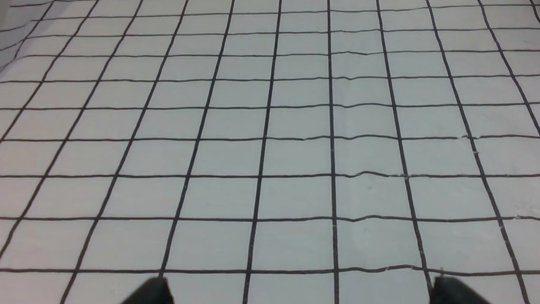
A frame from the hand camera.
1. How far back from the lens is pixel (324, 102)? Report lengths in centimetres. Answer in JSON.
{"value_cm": 42.4}
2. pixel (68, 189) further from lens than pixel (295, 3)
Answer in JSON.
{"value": false}
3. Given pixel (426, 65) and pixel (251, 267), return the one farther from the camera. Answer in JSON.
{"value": "pixel (426, 65)"}
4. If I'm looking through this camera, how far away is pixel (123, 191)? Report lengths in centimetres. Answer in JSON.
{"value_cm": 35.6}
